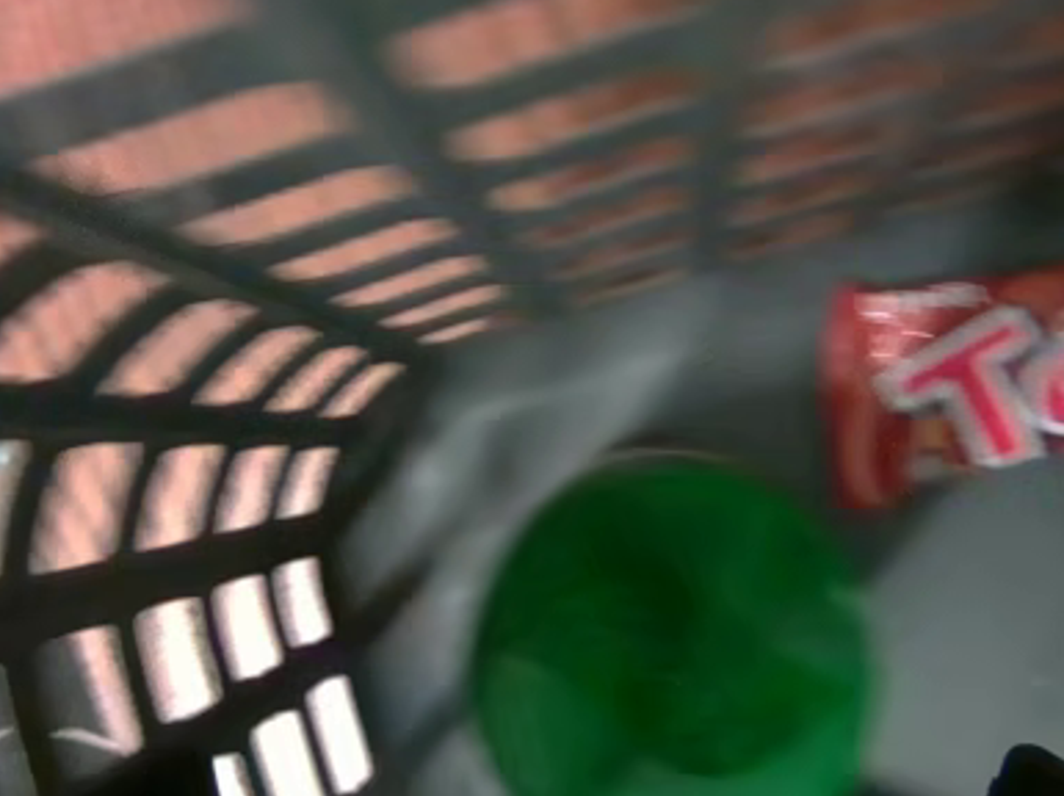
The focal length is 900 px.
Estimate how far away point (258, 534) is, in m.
0.19
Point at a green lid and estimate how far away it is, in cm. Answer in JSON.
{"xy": [672, 678], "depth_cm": 13.7}
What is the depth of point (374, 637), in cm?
22.3
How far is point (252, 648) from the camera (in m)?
0.18
